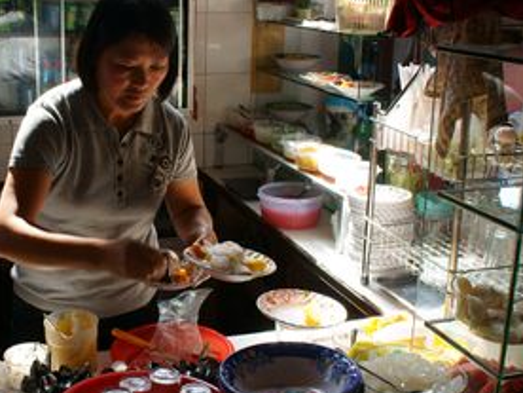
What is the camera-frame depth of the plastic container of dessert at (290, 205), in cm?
348.8
